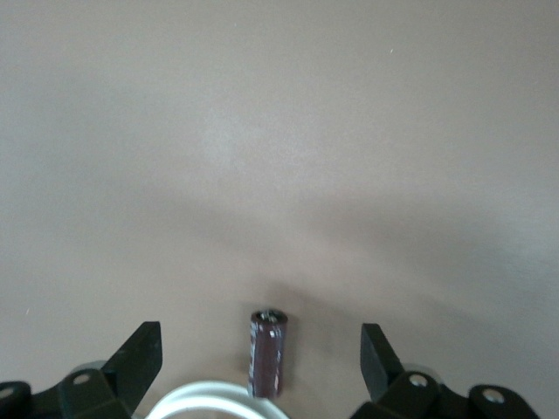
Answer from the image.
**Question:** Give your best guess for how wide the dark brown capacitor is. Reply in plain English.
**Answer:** I'd estimate 2.5 centimeters.

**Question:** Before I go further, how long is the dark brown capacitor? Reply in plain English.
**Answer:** It's about 6.7 centimeters long.

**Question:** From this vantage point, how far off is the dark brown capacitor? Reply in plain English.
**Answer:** It's 25.9 centimeters away.

